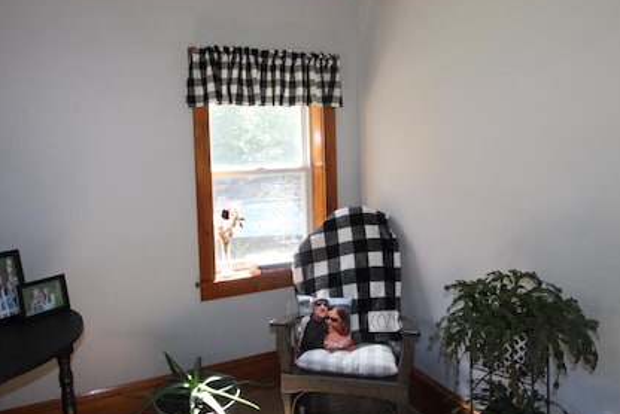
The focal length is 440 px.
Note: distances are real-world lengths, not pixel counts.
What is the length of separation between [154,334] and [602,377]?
6.51 ft

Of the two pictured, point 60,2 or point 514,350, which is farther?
point 60,2

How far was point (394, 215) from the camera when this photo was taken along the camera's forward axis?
2593mm

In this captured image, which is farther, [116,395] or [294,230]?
[294,230]

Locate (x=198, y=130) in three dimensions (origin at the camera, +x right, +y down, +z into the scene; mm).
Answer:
(-606, -419, 2335)

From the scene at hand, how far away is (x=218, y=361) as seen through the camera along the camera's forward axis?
254cm

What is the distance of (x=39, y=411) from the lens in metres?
2.10

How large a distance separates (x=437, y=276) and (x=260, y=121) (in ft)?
4.33

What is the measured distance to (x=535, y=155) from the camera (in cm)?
178

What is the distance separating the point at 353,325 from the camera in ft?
7.64

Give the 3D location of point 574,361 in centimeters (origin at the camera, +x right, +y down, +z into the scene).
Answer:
(89, 52, 159)

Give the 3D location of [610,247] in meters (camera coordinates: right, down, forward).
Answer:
(1.02, 0.13, 1.58)

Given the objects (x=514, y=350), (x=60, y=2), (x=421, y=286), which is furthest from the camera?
(x=421, y=286)

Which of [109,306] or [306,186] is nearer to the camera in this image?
[109,306]

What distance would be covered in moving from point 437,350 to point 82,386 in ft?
6.01

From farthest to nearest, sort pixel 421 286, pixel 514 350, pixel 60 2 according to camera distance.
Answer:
1. pixel 421 286
2. pixel 60 2
3. pixel 514 350

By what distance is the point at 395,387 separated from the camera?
6.36 ft

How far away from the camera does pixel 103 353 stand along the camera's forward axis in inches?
88.0

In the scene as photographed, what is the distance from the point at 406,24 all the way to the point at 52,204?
203 cm

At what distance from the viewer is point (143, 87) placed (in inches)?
86.2

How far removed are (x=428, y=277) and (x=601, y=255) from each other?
2.96 ft

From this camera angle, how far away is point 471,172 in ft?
6.78

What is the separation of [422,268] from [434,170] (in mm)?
542
